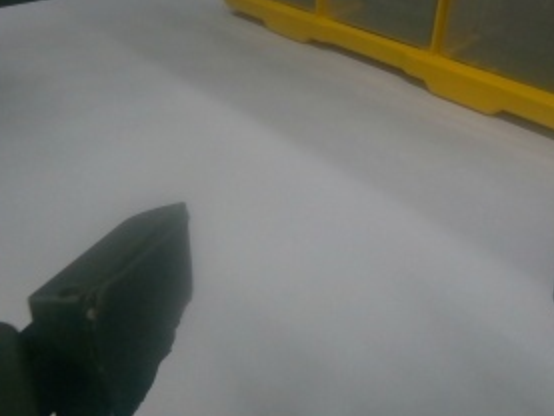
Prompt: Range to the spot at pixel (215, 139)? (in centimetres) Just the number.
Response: 29.6

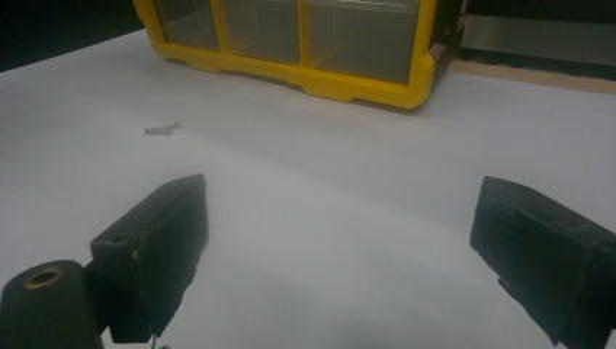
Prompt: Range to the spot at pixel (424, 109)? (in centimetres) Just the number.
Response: 31.3

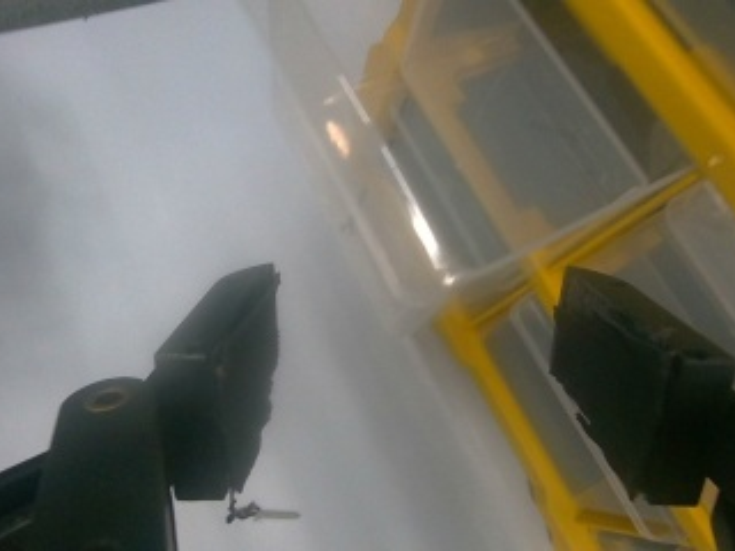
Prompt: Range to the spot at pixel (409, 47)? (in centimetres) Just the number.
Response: 22.9

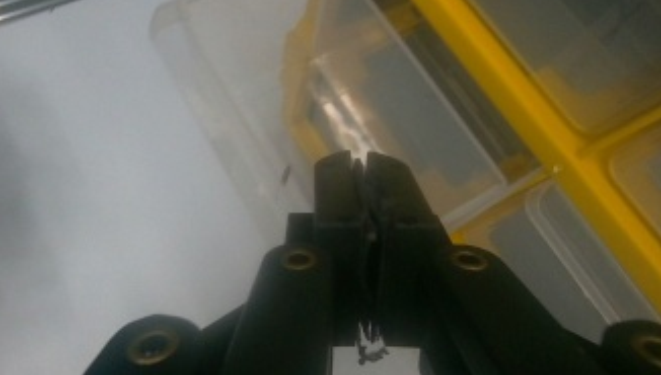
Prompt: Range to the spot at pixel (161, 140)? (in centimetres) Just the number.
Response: 33.7

